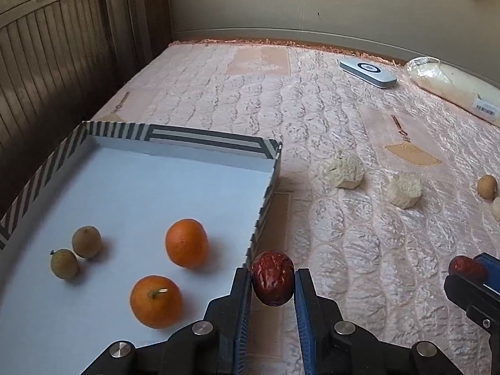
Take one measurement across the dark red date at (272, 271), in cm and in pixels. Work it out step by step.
Real size ~ 2.5 cm
Edge pixels: (272, 250), (272, 306)
Apparent size = 306 - 250 = 56 px
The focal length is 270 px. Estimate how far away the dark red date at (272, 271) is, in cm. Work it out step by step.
Depth = focal length * real size / apparent size = 270 * 2.5 / 56 = 12.1 cm
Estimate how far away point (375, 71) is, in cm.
38.8
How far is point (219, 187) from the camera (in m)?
0.225
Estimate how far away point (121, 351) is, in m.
0.063
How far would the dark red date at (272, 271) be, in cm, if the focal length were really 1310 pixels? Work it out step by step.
Depth = focal length * real size / apparent size = 1310 * 2.5 / 56 = 58.5 cm
